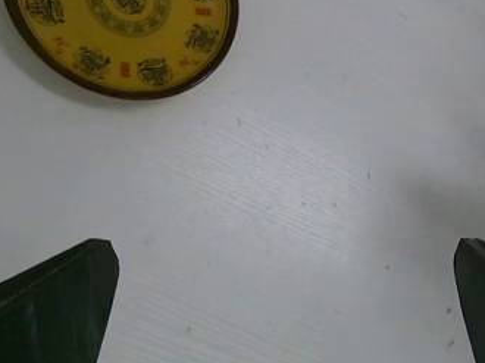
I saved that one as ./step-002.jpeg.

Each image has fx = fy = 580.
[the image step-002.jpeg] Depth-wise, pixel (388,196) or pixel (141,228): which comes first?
pixel (141,228)
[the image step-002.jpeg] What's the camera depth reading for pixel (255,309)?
approx. 0.396 meters
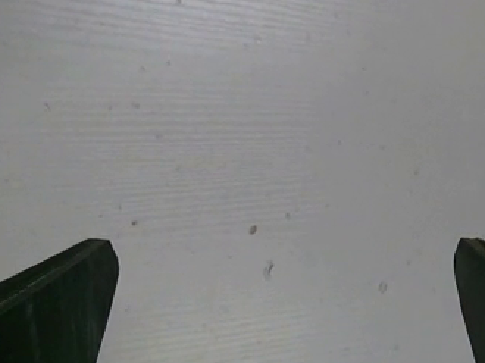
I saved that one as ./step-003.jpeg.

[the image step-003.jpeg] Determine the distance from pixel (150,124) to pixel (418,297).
approx. 0.227 meters
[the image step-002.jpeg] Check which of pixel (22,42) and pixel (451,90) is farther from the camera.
pixel (451,90)
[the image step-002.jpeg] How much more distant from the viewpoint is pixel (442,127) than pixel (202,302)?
approx. 0.095 meters
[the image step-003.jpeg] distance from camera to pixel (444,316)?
approx. 0.416 meters
